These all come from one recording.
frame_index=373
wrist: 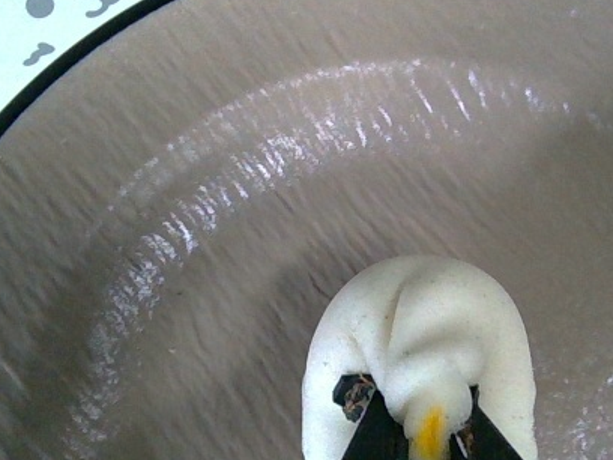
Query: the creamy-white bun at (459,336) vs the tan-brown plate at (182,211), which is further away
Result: The tan-brown plate.
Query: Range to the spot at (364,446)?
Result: 0.08 m.
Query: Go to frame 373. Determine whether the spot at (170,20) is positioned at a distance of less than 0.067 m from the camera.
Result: No.
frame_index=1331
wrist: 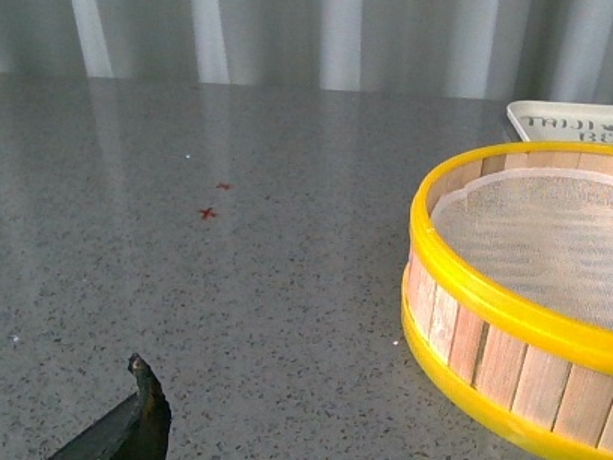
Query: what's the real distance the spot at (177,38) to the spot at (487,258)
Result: 0.55 m.
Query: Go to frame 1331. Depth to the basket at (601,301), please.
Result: 0.29 m.
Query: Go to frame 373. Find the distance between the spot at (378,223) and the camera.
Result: 0.15 m.
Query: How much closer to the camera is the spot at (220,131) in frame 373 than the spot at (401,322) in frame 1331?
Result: 0.17 m.
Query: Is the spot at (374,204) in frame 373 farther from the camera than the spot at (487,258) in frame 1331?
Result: No.
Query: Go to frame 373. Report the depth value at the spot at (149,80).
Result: 0.14 m.
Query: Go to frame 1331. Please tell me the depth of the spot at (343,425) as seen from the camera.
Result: 0.25 m.
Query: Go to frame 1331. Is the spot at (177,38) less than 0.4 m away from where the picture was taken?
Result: No.
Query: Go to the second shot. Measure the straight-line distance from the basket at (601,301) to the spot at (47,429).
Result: 0.27 m.
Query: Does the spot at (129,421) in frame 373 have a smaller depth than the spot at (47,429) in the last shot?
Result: Yes.
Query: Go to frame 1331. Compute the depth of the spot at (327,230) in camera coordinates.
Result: 0.42 m.
